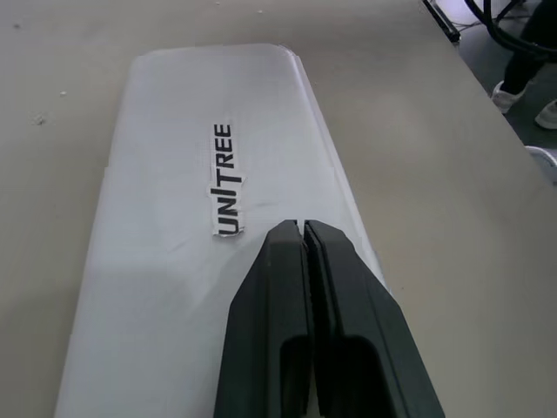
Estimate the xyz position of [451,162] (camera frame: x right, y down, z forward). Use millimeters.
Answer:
(74, -20, 145)

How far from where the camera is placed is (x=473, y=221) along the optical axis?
12.7cm

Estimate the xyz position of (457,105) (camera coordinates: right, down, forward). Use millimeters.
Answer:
(90, -52, 170)

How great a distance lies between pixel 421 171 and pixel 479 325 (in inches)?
2.45

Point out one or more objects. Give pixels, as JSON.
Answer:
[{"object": "lid", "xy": [300, 228]}]

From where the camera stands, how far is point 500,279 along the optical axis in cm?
11.2

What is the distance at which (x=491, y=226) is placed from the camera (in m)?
0.13

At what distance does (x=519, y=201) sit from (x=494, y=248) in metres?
0.03

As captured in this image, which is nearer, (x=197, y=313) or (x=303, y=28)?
(x=197, y=313)

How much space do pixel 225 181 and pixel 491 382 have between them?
0.10m

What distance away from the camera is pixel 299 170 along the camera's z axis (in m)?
0.12

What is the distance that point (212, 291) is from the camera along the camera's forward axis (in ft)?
0.31

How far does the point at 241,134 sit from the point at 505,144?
0.12 metres

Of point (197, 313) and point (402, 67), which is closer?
point (197, 313)

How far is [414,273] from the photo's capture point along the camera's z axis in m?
0.11

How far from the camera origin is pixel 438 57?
0.20 metres

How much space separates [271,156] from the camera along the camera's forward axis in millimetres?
127

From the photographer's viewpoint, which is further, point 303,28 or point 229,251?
point 303,28
